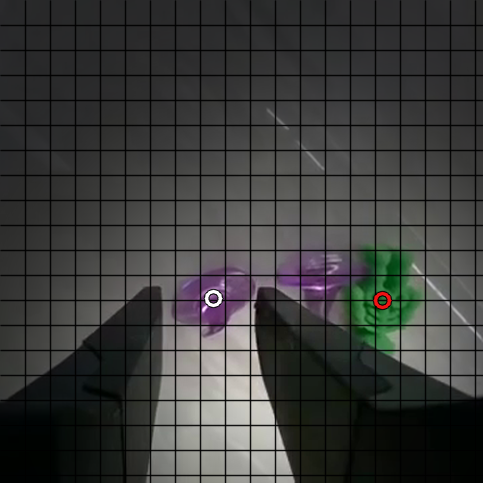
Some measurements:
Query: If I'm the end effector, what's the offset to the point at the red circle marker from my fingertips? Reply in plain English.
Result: That's 4.2cm to the right, 0.0cm up and 0.4cm forward.
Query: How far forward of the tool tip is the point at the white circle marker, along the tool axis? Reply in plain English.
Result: Roughly 1.3cm.
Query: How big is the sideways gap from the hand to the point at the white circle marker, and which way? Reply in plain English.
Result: 0.1cm to the left, approximately.
